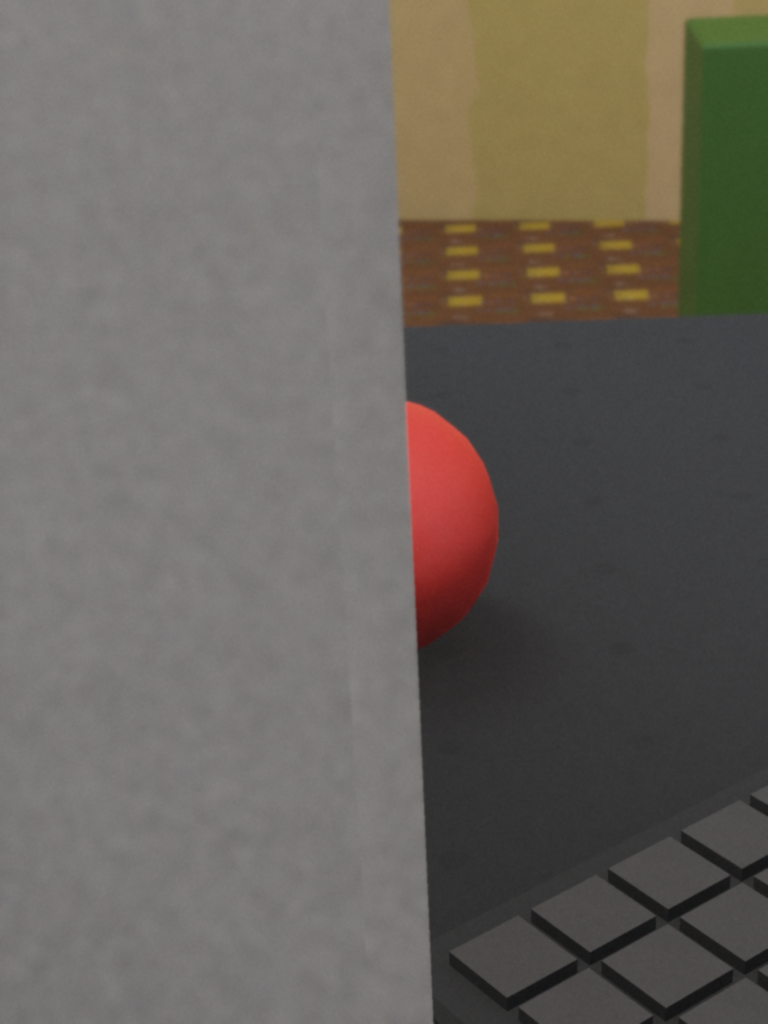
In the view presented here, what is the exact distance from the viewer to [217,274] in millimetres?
188

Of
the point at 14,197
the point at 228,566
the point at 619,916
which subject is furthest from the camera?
the point at 619,916

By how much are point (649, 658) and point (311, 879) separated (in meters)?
0.244

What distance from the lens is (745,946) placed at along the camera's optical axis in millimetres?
328

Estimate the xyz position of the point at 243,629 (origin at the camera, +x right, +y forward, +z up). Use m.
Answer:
(-0.015, 0.205, -0.013)

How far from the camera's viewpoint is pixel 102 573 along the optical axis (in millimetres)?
198

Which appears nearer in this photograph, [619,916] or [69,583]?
[69,583]

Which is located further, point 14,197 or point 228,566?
point 228,566

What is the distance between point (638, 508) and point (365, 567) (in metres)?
0.329

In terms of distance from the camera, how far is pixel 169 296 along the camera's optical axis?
187 millimetres

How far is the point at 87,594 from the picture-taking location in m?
0.198

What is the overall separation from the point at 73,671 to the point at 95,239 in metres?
0.048

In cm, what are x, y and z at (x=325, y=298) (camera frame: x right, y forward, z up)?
(-0.6, 19.1, 2.2)

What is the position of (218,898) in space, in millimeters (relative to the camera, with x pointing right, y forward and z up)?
(-19, 219, -45)

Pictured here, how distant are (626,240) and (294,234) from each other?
11.614ft

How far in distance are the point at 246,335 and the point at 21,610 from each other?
38 millimetres

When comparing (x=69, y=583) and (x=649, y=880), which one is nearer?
(x=69, y=583)

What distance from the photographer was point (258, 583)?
20.3 cm

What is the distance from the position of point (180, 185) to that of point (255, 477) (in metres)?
0.033

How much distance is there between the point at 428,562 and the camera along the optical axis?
427 mm

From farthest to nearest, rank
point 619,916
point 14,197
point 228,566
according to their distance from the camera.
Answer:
1. point 619,916
2. point 228,566
3. point 14,197

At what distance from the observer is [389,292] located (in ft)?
0.645

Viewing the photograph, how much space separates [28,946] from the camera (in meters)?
0.215
